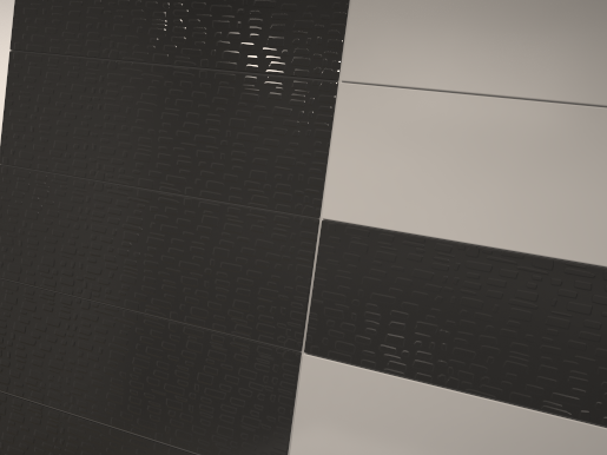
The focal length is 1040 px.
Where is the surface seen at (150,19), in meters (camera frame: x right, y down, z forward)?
(-0.34, -0.47, 2.32)

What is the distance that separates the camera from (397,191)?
206 centimetres

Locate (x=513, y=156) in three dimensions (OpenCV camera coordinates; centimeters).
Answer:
(38, -13, 196)

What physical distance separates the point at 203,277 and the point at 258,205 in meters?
0.21

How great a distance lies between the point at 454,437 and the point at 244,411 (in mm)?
464

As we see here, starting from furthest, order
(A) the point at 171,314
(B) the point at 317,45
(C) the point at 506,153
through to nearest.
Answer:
(A) the point at 171,314 → (B) the point at 317,45 → (C) the point at 506,153

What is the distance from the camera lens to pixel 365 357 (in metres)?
2.10

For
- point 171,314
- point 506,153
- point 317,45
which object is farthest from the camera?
point 171,314

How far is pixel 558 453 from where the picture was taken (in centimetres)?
193

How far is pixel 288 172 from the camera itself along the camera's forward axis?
217 cm

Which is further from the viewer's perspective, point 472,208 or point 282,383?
point 282,383

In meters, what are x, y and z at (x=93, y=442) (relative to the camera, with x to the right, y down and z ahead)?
(-0.49, 0.51, 2.42)

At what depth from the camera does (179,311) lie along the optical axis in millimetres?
2302

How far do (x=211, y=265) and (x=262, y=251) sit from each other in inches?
5.1

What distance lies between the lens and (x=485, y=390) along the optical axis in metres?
1.99

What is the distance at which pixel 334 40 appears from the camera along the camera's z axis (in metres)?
2.12

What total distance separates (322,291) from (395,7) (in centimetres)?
58

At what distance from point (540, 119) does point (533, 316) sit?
36 cm

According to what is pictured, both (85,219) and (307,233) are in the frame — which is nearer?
(307,233)

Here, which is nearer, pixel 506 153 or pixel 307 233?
pixel 506 153

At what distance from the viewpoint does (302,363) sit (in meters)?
2.17

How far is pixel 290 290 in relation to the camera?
2.18m

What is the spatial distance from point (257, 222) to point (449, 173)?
1.41ft
